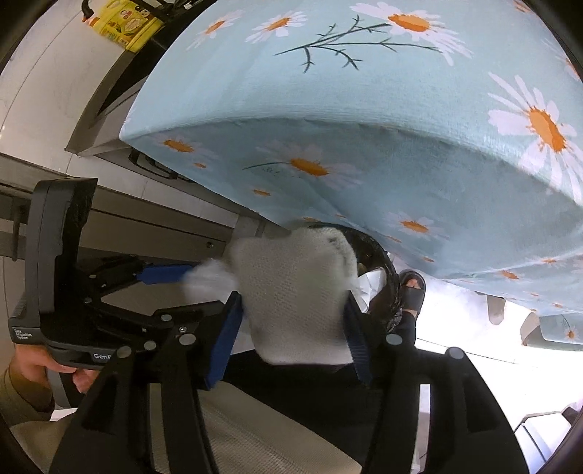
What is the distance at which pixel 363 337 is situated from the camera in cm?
8.5

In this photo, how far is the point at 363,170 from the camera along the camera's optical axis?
98mm

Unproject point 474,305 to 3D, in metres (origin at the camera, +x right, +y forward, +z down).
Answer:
(0.750, 0.644, 0.257)

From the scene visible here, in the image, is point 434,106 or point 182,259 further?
point 182,259

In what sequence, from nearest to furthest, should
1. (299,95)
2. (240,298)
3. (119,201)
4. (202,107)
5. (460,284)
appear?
(299,95), (202,107), (240,298), (460,284), (119,201)

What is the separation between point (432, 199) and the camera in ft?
0.31

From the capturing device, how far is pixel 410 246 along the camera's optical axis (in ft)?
0.77

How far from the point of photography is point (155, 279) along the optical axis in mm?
183

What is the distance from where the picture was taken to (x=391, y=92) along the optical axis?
0.06 meters

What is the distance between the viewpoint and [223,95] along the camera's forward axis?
0.289ft

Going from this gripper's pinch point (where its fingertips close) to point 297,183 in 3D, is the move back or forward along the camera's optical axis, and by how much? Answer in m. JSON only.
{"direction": "forward", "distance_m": 0.041}

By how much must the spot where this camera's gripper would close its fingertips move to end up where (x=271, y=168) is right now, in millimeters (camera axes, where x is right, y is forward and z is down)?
(-13, 19, -87)

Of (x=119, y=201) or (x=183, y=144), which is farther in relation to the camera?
(x=119, y=201)

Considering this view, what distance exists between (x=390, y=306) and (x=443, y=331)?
2.010 feet

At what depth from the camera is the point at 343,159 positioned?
0.10m

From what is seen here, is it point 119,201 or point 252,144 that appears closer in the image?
point 252,144

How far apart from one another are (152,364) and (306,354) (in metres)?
0.09

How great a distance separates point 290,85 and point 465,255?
0.20m

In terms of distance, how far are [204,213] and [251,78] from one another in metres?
0.91

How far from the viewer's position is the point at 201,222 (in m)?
0.92

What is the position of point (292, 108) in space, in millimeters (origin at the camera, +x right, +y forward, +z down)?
(1, 71, -48)

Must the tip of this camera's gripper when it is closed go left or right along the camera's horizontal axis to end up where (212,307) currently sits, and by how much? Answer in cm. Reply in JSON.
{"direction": "left", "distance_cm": 5.5}

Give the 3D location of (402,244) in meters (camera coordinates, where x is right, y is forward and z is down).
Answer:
(0.138, 0.248, 0.003)

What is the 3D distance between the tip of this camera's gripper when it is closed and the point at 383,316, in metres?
0.31

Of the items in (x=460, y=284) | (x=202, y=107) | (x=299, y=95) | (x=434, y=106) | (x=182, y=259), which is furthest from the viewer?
(x=182, y=259)

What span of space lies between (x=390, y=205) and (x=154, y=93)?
208 mm

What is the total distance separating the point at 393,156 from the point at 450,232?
9.2cm
